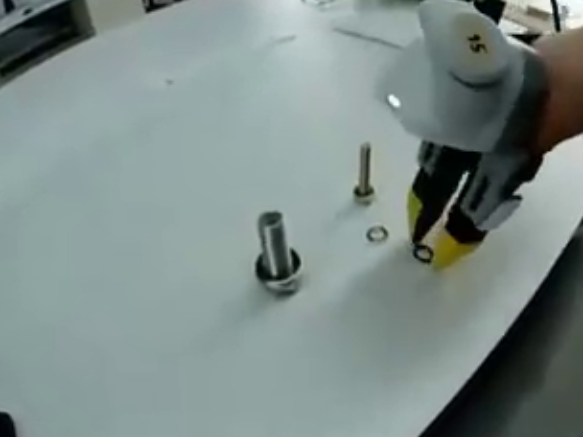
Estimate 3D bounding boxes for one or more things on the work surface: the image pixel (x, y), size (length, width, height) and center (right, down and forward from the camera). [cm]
1. large silver metal bolt: [277, 265]; [3.2, 2.6, 6.6]; [-1.1, 2.9, 29.2] cm

